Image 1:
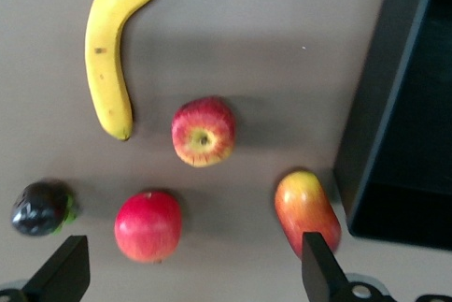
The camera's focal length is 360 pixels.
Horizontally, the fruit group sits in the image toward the right.
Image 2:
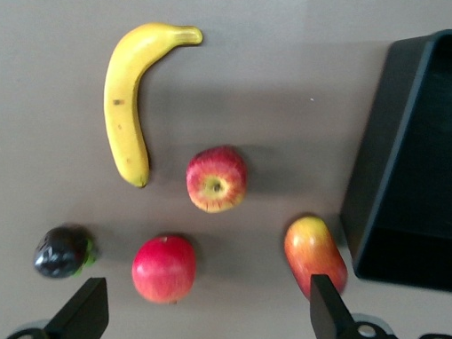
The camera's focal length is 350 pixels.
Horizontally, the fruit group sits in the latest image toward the right.
